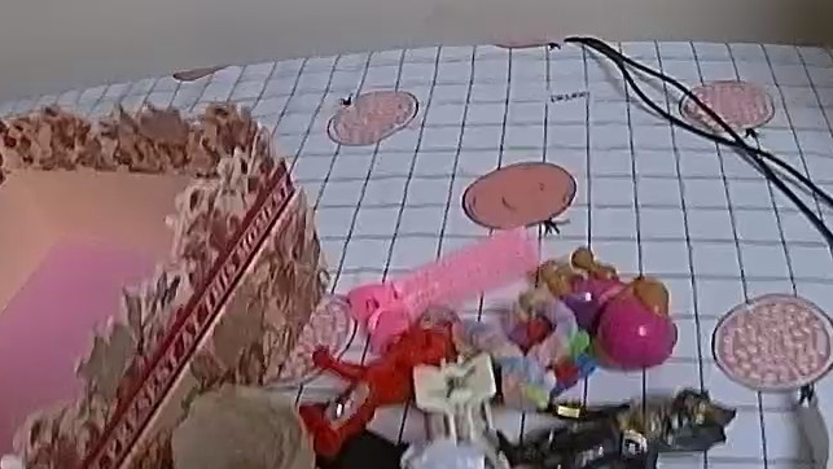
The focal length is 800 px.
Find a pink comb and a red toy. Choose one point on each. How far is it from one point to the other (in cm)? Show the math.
Pink comb: pixel (503, 259), depth ~ 42.0 cm
Red toy: pixel (422, 346), depth ~ 36.8 cm
Difference across the image ~ 6.6 cm
Depth difference = 42.0 - 36.8 = 5.2 cm
Distance = sqrt(difference across the image**2 + depth difference**2) = sqrt(6.6**2 + 5.2**2) = 8.4 cm
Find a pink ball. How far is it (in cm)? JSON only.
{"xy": [632, 334], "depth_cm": 35.3}
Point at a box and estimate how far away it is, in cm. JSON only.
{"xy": [5, 364], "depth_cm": 47.8}
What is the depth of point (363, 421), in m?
0.343
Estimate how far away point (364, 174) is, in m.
0.531
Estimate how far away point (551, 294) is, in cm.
36.5
